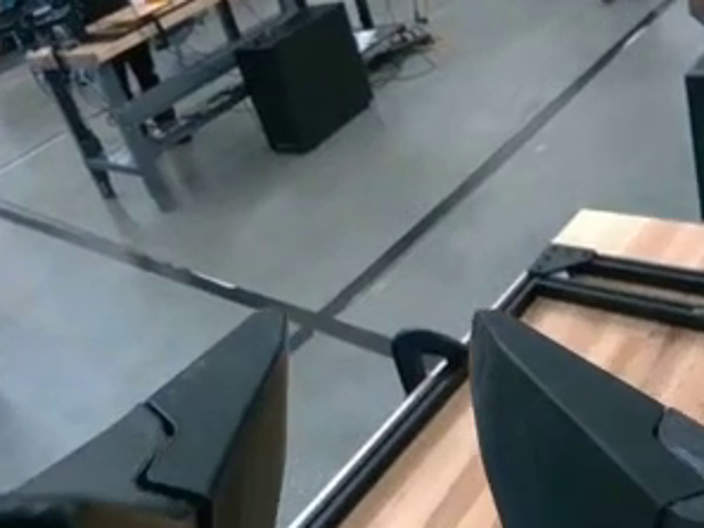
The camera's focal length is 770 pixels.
**Work out whether the spot at (x=634, y=207) or the spot at (x=321, y=207) is the more distant one. Answer in JSON.**
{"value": "spot at (x=321, y=207)"}

**How far from the camera would you say the spot at (x=55, y=1) is? Use meters. A rough figure will do. Answer in JSON.**
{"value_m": 3.4}

**Estimate how far from the lens the spot at (x=352, y=294) is. Use meters. A rough figure will do. Answer in JSON.**
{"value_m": 2.5}

**What depth does the camera see the spot at (x=534, y=119) at? Use meters. A rough figure will do. Answer in JSON.**
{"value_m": 3.2}

**From the camera's viewpoint, is the spot at (x=43, y=121) closer in than the spot at (x=532, y=72)? Answer in JSON.**
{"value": false}

**What's the distance between the spot at (x=55, y=1) and the spot at (x=634, y=207)? Use meters. A rough figure will do. Answer in JSON.**
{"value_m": 2.6}

